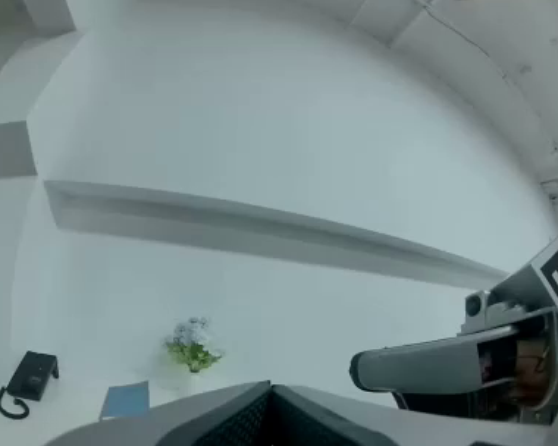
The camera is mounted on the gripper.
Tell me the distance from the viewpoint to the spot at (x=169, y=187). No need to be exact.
692 mm.

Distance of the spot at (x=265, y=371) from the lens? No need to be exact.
741 mm.

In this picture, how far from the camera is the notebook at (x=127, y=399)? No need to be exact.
474 mm.

